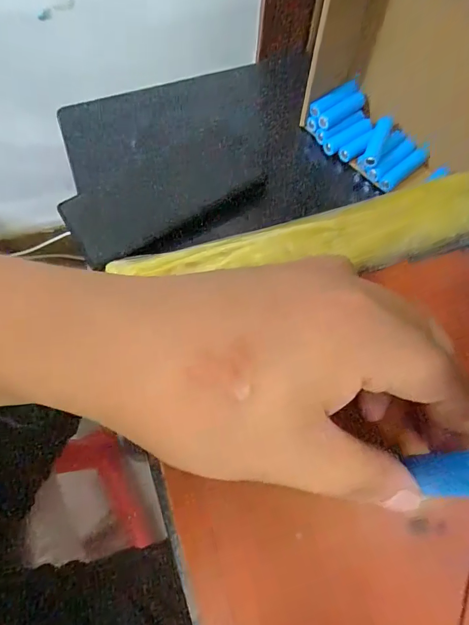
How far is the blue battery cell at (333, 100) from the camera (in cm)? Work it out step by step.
Opposite edges: (308, 113), (356, 82)
Actual size ~ 5.1 cm
Size in pixels = sqrt((356 - 308)**2 + (113 - 82)**2) = 57 px
Focal length ~ 400 px
Depth = focal length * actual size / size in pixels = 400 * 5.1 / 57 = 35.8 cm
